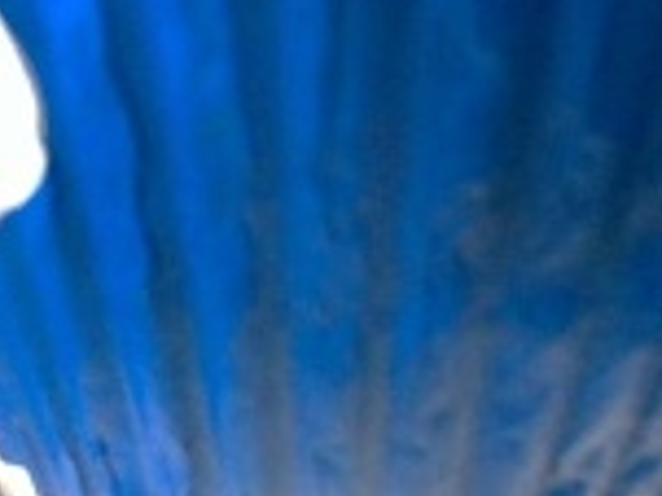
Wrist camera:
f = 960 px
So how far away from us is the surface at column 89, row 89 in this picture?

roughly 44 mm

Depth estimate for the surface at column 475, row 234, please.

roughly 47 mm

How much distance separates the camera from the surface at column 453, row 362?

roughly 53 mm

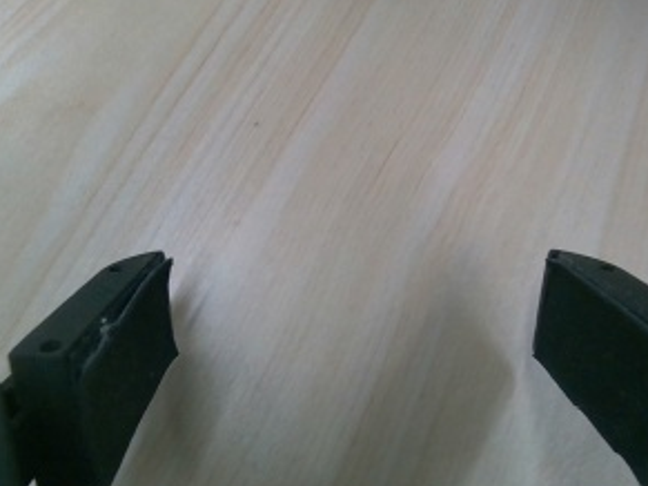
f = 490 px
So how far away from us is the surface at column 143, row 212 in this picture?

roughly 115 mm

Depth estimate for the surface at column 99, row 317, please.

roughly 69 mm

How much distance separates the camera from the surface at column 335, row 355?

roughly 107 mm

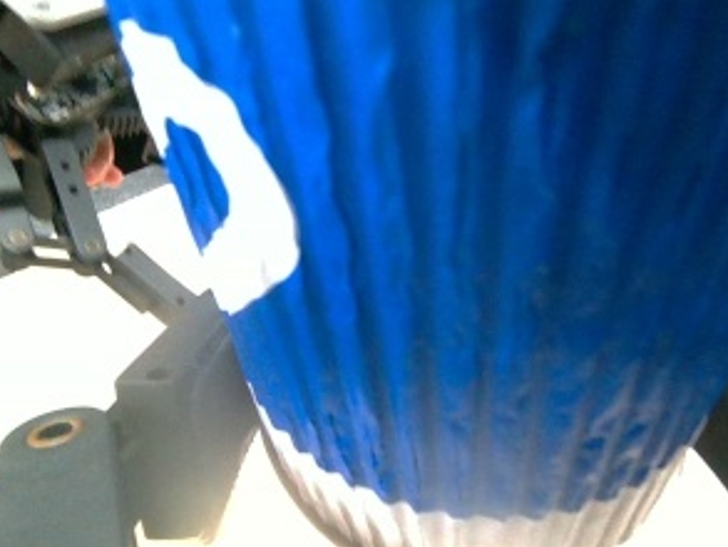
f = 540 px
So how far away from us is the surface at column 450, row 473 in this picture?

roughly 60 mm

Depth estimate for the surface at column 175, row 287, please.

roughly 212 mm

How much distance separates the camera from the surface at column 8, row 237?

roughly 196 mm

